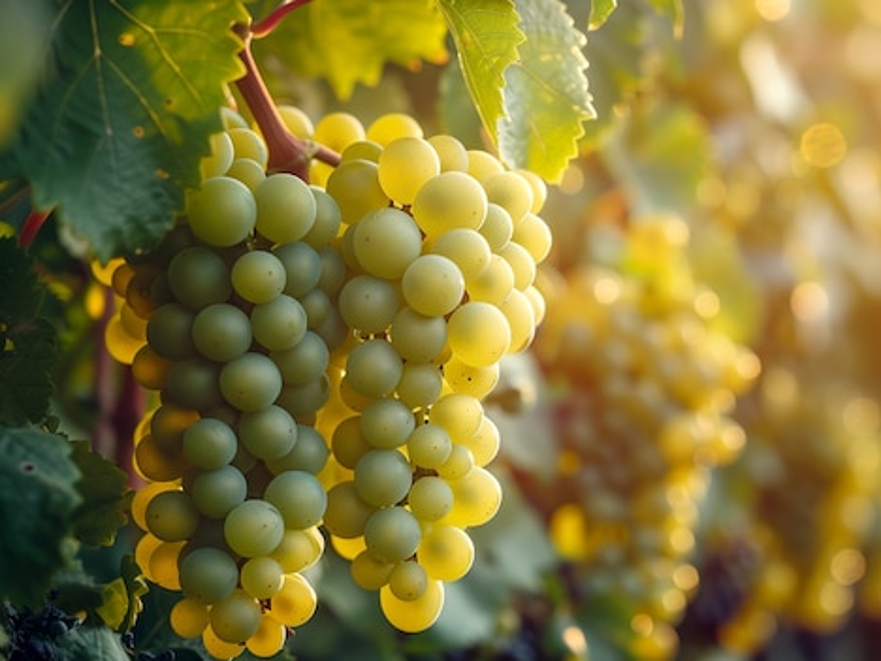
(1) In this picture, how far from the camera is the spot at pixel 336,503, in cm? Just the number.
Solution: 46.8
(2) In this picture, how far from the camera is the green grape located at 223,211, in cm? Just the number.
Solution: 45.2
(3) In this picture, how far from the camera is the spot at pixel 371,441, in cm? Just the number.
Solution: 46.2
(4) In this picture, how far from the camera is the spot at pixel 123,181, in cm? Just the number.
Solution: 45.1
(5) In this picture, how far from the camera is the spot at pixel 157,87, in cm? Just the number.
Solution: 45.8
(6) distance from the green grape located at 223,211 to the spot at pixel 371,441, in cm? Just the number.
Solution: 6.8
